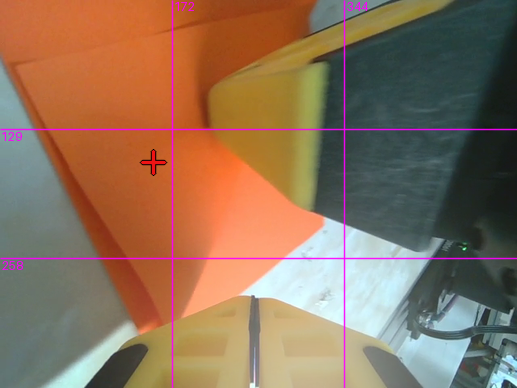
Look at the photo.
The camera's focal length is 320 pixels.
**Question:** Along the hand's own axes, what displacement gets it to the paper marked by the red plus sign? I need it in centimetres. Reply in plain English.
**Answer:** 2.8 centimeters to the left, 4.2 centimeters up and 1.4 centimeters forward from the fingertips.

